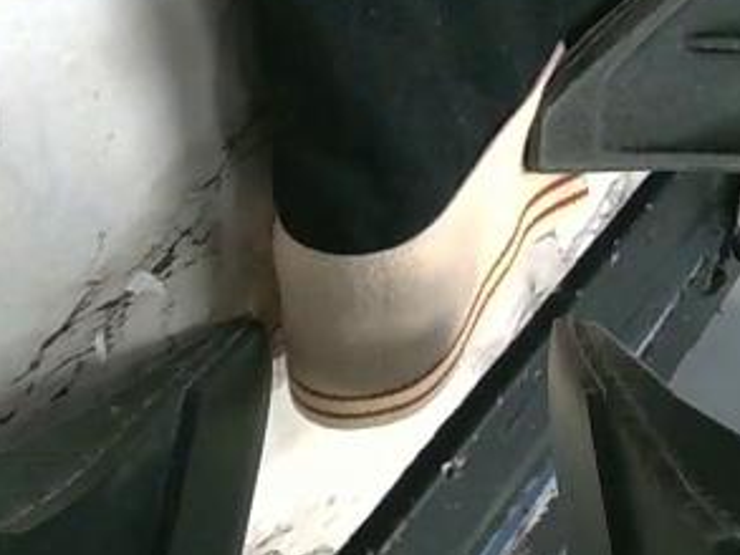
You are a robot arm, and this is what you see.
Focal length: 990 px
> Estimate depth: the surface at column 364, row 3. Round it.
~11 cm
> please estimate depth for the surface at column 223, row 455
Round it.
~14 cm
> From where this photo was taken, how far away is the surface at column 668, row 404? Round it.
~10 cm
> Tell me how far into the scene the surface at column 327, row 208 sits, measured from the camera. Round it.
~13 cm
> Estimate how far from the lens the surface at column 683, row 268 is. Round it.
~37 cm
